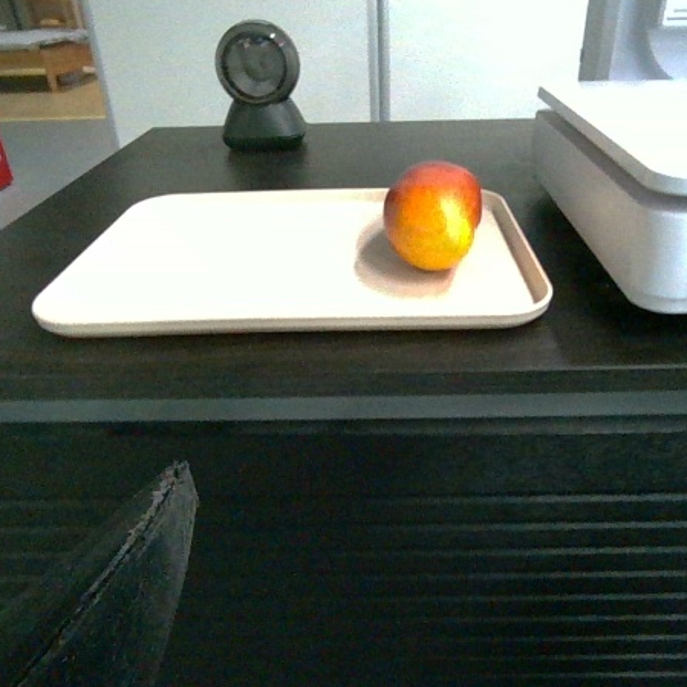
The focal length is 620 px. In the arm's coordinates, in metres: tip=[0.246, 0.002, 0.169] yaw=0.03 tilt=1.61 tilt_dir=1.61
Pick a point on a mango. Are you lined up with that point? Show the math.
Mango: at (432, 214)
Spot straight below the gripper: below the image
Offset right in the image ≈ 0.020 m
Offset up in the image ≈ 0.288 m
Image right, in the arm's axes = (cos(yaw), sin(yaw)) = (cos(0.03), sin(0.03)) = (1.000, 0.030)
Image up, in the arm's axes = (-sin(yaw), cos(yaw)) = (-0.030, 1.000)
Move = offset right × image right + offset up × image up = 0.020 × (1.000, 0.030) + 0.288 × (-0.030, 1.000) = (0.011, 0.289) m
Goal = tip + move = (0.246, 0.002) + (0.011, 0.289) = (0.257, 0.291) m
Length of the move = √(0.011² + 0.289²) = 0.289 m
Lined up (within 0.02 m)? 0.289 ≥ 0.02, so no
